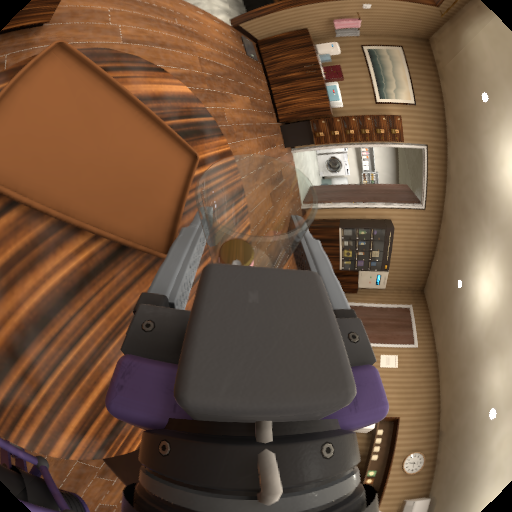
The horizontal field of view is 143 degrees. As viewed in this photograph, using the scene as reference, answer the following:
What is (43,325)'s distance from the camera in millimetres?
78

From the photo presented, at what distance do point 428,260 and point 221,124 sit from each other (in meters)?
3.712

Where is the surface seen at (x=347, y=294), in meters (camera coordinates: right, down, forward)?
(1.745, 0.734, 3.604)

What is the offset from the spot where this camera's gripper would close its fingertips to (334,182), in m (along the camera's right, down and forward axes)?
(2.218, -2.043, 5.081)

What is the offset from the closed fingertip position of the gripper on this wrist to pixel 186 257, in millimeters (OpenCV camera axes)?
(-32, 31, -64)

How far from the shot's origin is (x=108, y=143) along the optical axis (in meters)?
0.114

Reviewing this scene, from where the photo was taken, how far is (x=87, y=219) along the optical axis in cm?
10.9

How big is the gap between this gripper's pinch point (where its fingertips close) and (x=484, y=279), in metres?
2.566

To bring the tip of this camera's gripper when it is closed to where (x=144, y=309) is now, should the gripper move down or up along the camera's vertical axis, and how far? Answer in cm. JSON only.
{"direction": "down", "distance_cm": 4.8}

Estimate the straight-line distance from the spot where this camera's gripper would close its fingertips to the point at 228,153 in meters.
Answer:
0.162

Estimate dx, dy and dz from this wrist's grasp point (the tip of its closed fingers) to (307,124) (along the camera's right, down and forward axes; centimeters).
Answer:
(65.1, -162.2, 199.0)

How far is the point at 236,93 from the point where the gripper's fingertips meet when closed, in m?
1.803

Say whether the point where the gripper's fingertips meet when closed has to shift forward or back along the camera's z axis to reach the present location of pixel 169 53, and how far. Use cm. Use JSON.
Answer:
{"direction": "forward", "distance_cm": 52.4}

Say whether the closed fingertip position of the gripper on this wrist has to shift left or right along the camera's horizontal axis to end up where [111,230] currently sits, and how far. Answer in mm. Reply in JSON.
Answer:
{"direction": "left", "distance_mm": 105}

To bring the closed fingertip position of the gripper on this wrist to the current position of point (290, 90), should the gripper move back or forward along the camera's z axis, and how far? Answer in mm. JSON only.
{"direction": "forward", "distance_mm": 1665}

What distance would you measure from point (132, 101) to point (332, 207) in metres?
3.280

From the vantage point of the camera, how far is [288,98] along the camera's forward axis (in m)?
1.902

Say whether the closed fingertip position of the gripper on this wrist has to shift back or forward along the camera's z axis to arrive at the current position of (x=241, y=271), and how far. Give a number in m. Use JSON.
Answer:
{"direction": "back", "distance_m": 0.117}

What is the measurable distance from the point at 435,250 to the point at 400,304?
1.155 meters

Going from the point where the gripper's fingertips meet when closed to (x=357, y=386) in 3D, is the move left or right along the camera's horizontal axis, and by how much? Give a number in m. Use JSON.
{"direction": "right", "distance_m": 0.033}
